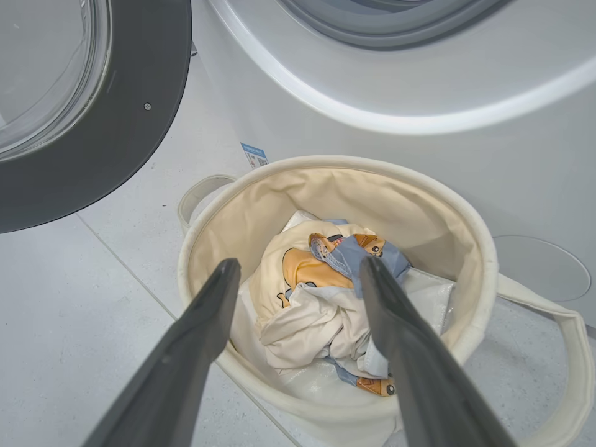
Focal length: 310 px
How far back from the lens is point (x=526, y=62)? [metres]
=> Close to 0.223 m.
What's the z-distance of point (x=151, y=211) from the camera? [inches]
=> Approximately 31.6 in.
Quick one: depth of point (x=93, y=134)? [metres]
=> Somewhere near 0.333 m.
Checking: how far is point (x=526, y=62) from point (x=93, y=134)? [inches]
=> About 16.4 in apart.
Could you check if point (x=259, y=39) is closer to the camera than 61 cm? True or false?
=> true
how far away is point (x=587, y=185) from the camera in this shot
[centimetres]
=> Estimated at 23.7 cm.
